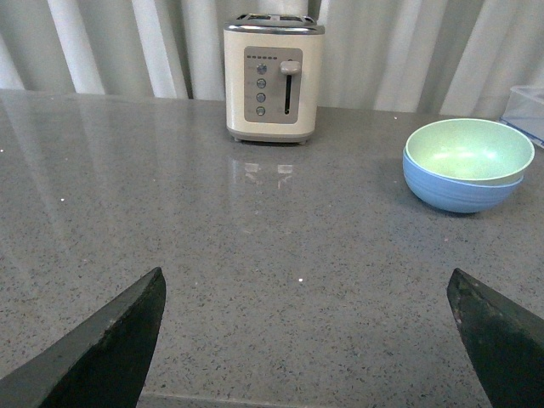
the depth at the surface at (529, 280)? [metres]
0.319

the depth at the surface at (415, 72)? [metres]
0.722

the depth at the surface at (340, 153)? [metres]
0.566

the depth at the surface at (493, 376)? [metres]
0.082

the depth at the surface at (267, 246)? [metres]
0.352

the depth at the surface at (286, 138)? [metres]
0.561

